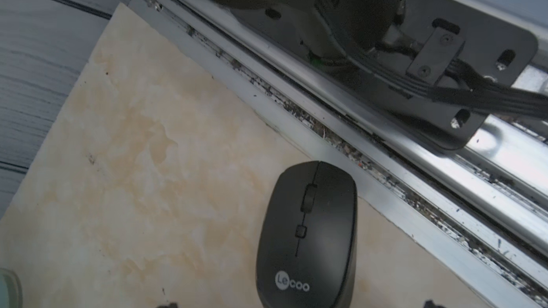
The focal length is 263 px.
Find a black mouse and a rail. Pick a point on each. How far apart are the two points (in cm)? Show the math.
Black mouse: at (308, 249), depth ~ 14.3 cm
Rail: at (436, 176), depth ~ 15.3 cm
Offset in the image plane ~ 8.3 cm
Depth offset = 15.3 - 14.3 = 1.0 cm
Total distance = sqrt(offset in the image plane**2 + depth offset**2) = sqrt(8.3**2 + 1.0**2) = 8.4 cm
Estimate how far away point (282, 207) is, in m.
0.156
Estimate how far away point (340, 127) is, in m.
0.182
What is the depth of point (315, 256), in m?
0.141
